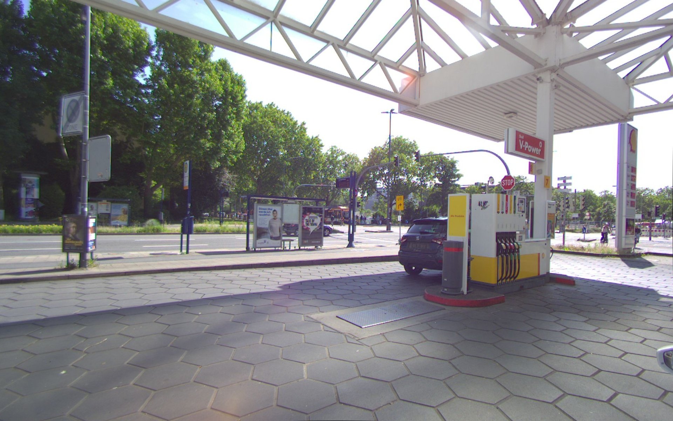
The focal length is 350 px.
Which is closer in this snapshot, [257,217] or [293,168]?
[257,217]

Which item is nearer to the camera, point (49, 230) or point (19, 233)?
point (19, 233)

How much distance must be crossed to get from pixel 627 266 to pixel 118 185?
4443 centimetres

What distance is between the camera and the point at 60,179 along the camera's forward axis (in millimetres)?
37701

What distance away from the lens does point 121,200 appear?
30470mm

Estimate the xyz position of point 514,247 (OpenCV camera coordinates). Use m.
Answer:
(3.64, 0.69, 7.16)

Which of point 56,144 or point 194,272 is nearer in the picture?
point 194,272

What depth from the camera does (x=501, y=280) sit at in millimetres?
6900

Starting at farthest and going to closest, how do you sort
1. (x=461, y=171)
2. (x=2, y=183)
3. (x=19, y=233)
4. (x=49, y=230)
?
(x=461, y=171), (x=2, y=183), (x=49, y=230), (x=19, y=233)

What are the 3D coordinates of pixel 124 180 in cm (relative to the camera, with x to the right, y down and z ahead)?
(-2572, -377, 4137)

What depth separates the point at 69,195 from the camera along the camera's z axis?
125 feet

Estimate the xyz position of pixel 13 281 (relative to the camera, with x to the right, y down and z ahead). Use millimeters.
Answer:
(-6143, 1234, 6507)

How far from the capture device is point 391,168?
6980 centimetres

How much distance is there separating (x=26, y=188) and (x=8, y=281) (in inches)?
1268

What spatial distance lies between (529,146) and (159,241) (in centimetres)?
1692

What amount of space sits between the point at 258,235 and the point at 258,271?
21.3 feet

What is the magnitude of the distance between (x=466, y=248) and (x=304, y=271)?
410 cm

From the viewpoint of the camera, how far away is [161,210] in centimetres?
3162

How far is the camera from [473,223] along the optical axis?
22.8 ft

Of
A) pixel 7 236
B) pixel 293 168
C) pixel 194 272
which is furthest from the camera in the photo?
pixel 293 168

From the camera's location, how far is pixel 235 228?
84.9 feet

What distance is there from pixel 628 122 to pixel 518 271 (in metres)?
15.4

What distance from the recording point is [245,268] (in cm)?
895
